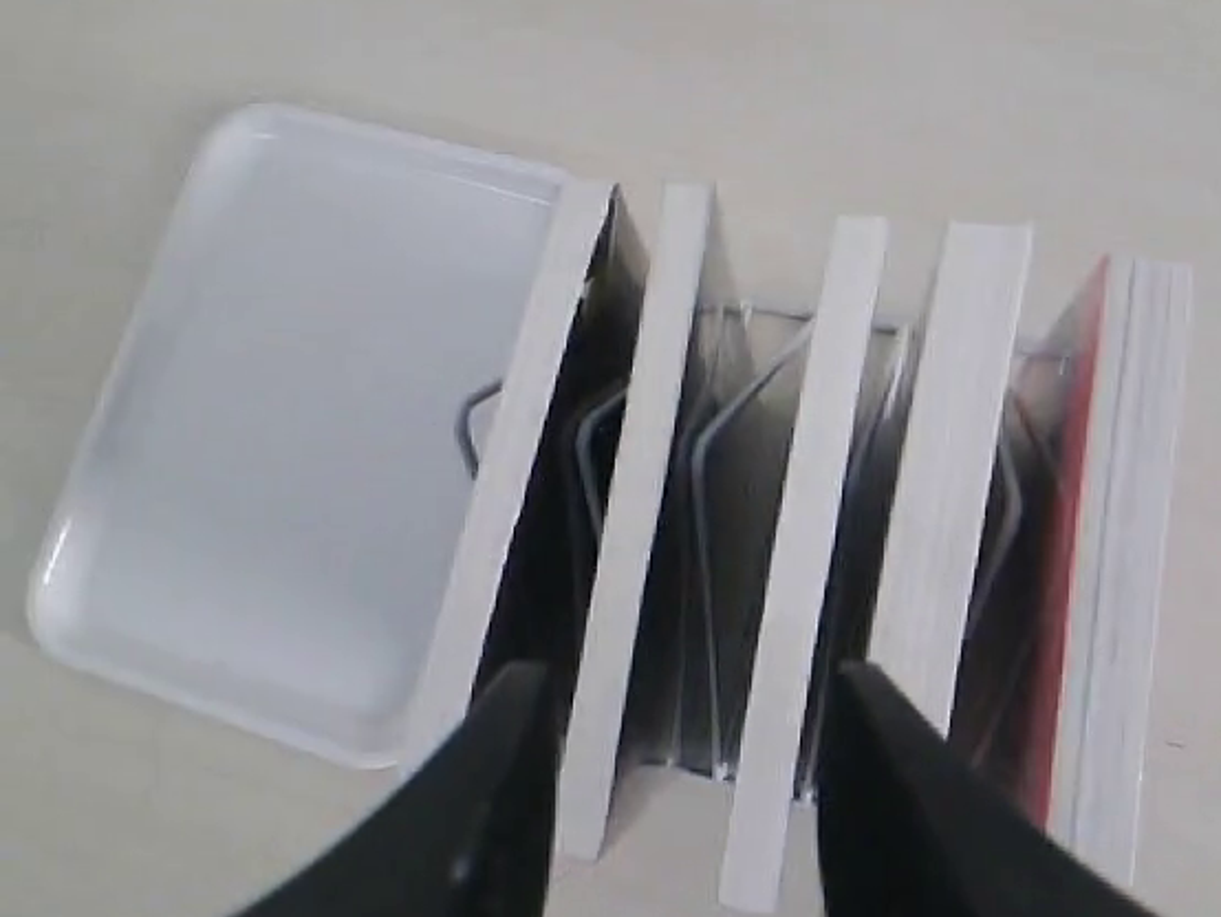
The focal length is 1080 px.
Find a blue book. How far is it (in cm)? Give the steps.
Position in the image: (807, 543)
Edges: (744, 911), (859, 216)
Size in the image = sqrt((859 - 744)^2 + (911 - 216)^2) = 704 px
Actual size ≈ 14.3 cm
Distance from the camera = focal length * actual size / size in the image = 1080 * 14.3 / 704 = 21.9 cm
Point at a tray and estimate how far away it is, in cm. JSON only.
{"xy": [265, 411], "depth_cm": 47.1}
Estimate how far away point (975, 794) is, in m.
0.090
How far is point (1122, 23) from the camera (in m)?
0.451
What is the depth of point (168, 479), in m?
0.472
